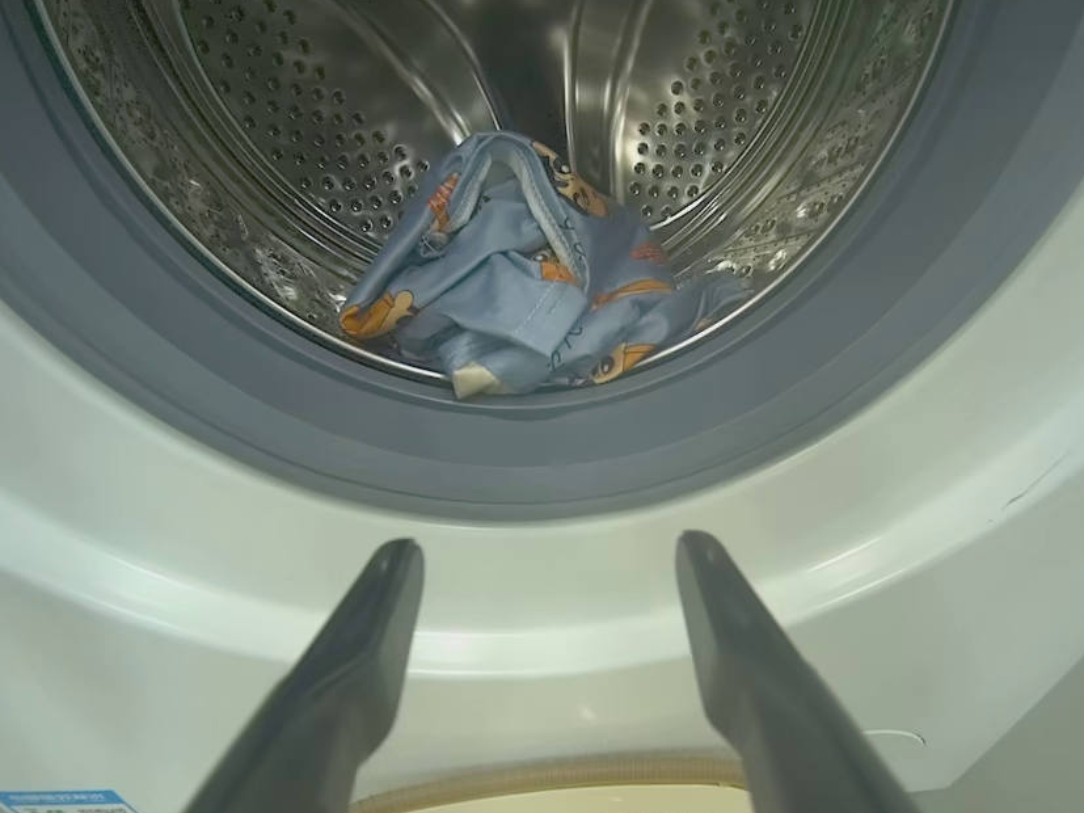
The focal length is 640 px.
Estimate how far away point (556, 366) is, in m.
0.273
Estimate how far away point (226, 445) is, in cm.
22.0
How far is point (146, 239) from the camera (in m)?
0.221
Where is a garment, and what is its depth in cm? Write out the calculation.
Pixel: (517, 295)
Endpoints: (405, 213), (633, 365)
Span in pixels = √((633 - 405)² + (365 - 213)²) = 274 px
True span ≈ 12.5 cm
Depth = focal length · true span / span in pixels = 640 · 12.5 / 274 = 29.2 cm
